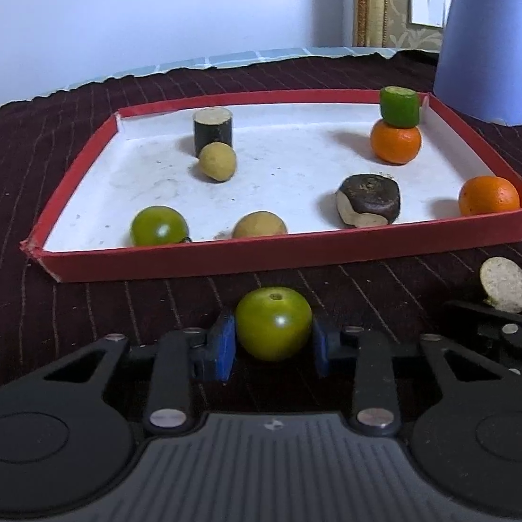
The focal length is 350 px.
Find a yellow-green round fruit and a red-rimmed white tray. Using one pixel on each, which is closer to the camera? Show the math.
Yellow-green round fruit: pixel (274, 318), depth ≈ 12.8 cm
Red-rimmed white tray: pixel (298, 141), depth ≈ 30.1 cm
Comparison: 12.8 < 30.1
Closer to the camera: yellow-green round fruit
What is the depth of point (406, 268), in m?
0.193
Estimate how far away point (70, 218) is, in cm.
21.3
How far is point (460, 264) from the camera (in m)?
0.191
